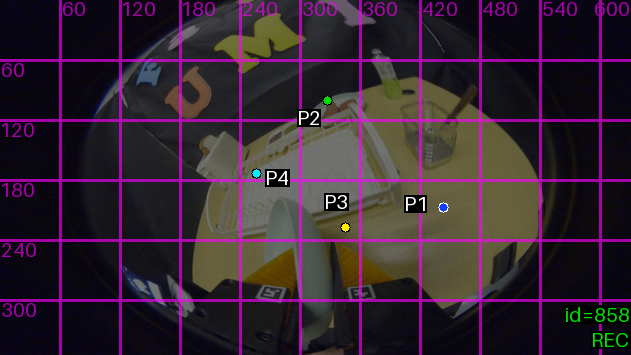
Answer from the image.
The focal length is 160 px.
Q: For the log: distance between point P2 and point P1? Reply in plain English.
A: 23.4 inches
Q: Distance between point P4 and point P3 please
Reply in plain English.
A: About 15.0 inches, straight-line.
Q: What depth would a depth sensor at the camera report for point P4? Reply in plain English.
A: I'd estimate 20.3 inches.
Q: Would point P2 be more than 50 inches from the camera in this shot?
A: nope
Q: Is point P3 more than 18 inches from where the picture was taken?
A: nope
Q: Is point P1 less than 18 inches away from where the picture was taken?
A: yep
